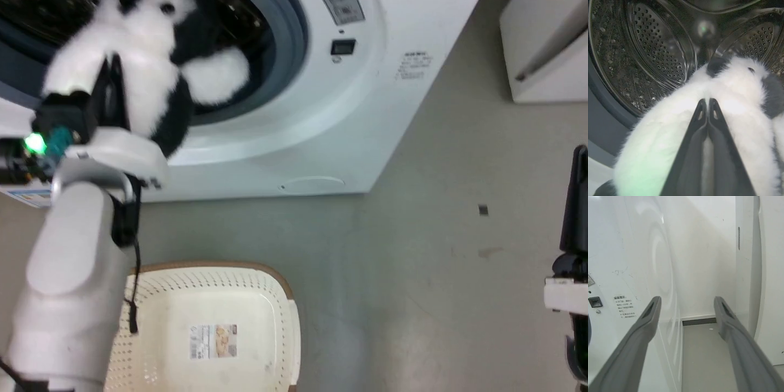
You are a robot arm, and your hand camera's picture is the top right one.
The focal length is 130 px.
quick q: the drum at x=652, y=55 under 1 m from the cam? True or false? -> True
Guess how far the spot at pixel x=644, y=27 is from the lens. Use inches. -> Roughly 17.0 in
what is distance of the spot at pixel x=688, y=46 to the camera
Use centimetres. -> Roughly 45.6 cm
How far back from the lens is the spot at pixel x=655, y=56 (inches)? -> Roughly 19.0 in
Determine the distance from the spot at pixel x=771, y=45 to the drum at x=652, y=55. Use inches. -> Roughly 16.3 in
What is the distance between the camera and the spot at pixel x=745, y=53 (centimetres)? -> Roughly 44.0 cm
